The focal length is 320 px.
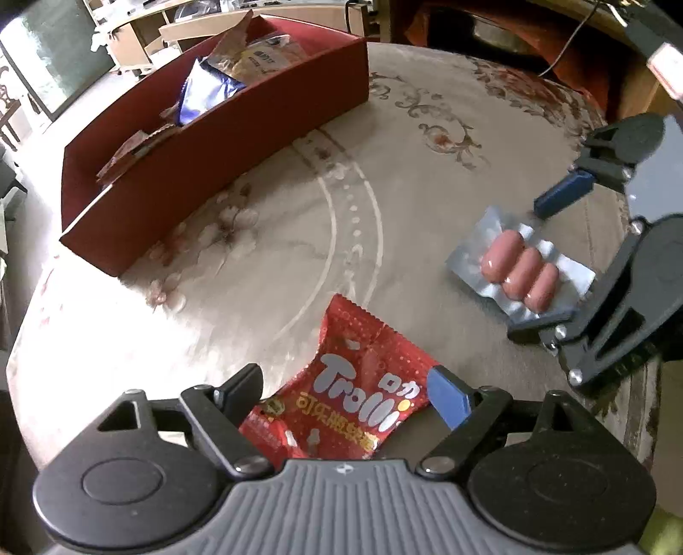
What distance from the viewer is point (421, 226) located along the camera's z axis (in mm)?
201

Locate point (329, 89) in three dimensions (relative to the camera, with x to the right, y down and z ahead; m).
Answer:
(-0.012, -0.168, 0.219)

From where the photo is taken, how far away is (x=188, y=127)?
16.8 cm

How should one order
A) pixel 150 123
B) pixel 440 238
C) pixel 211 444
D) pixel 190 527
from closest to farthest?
pixel 190 527 < pixel 211 444 < pixel 440 238 < pixel 150 123

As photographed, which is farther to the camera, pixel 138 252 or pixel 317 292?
pixel 138 252

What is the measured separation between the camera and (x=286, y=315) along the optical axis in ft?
0.615

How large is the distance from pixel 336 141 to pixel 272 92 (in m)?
0.069

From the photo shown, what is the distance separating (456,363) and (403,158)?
0.512ft

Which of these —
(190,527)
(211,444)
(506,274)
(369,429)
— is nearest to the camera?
(190,527)

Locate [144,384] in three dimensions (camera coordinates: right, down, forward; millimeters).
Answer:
(-135, 60, 179)

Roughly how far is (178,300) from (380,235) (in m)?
0.144

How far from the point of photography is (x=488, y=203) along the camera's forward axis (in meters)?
0.204

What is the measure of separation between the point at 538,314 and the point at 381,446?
0.119 m

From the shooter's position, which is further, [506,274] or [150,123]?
[150,123]

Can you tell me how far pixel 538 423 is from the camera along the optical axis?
0.228ft

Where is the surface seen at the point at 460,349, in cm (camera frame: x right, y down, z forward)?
(6.6, 3.0, 17.0)

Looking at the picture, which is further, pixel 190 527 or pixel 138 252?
pixel 138 252

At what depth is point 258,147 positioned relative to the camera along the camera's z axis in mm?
224

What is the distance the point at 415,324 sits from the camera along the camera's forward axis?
17.8cm

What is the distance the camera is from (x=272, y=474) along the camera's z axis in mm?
61

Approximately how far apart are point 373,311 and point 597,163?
0.552ft

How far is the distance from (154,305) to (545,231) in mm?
286

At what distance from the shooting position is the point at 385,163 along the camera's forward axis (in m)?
0.225
